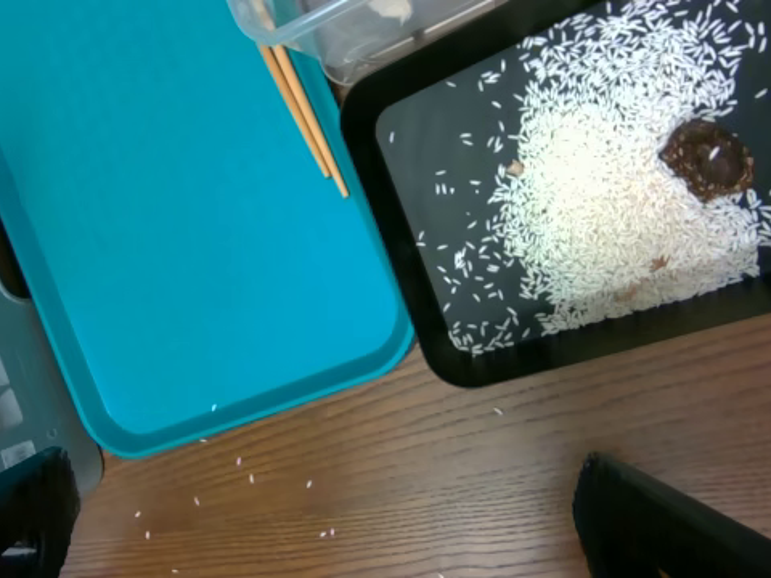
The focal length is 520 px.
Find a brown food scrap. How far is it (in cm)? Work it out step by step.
Position in the image: (707, 158)
Edge pixels: (677, 128), (740, 190)
Apparent size = √((740 - 677)² + (190 - 128)²) = 88 px
Physical size ≈ 4.3 cm
Depth = focal length × physical size / apparent size = 520 × 4.3 / 88 = 25.4 cm
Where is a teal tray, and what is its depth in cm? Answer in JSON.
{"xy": [201, 256], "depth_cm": 39.0}
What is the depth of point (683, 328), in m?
0.271
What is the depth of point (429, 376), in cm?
34.1
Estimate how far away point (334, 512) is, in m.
0.379
